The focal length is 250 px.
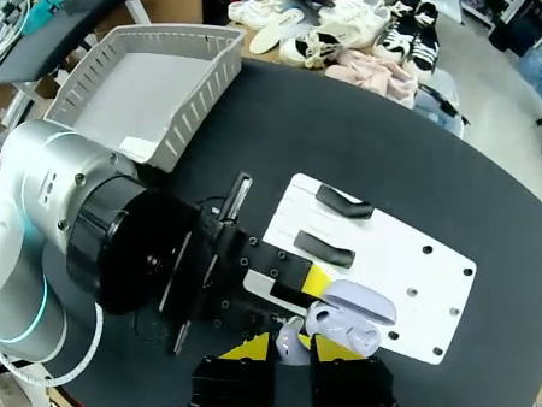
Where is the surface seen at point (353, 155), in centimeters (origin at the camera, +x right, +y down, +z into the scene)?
(11.3, -6.9, 33.7)

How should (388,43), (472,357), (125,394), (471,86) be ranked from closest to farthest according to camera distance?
(472,357) < (125,394) < (388,43) < (471,86)

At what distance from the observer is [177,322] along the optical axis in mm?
147

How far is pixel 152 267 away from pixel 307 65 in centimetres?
71.6

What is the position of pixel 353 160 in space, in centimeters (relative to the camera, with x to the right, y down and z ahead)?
(11.2, -6.1, 33.5)

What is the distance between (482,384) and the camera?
22.3cm

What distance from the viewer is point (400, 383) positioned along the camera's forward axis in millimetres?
248

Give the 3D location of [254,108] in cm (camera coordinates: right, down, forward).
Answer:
(-2.6, -14.5, 36.9)

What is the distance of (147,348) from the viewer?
0.939 ft

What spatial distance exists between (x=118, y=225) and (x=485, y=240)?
44.4 cm

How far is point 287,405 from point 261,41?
0.91 m

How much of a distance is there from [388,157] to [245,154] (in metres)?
0.20

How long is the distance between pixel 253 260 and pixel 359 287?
6.7cm

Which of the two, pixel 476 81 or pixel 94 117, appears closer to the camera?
pixel 94 117

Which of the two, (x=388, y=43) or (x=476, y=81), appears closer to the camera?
(x=388, y=43)

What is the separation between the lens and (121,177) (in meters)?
0.11

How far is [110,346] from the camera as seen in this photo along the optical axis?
289 millimetres

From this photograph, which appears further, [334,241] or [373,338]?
[334,241]

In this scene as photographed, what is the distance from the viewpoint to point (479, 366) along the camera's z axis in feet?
0.77

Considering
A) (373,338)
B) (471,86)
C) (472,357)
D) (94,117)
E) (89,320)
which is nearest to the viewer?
(373,338)

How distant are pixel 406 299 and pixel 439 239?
10.0 centimetres

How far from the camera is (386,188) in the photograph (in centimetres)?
32.1

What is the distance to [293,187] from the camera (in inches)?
12.65
